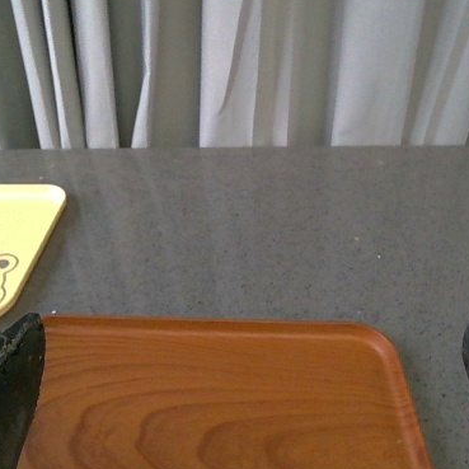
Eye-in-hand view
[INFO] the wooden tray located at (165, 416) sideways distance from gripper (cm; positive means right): -4.1
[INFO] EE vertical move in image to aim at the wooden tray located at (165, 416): down
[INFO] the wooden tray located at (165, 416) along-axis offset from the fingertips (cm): 15.8
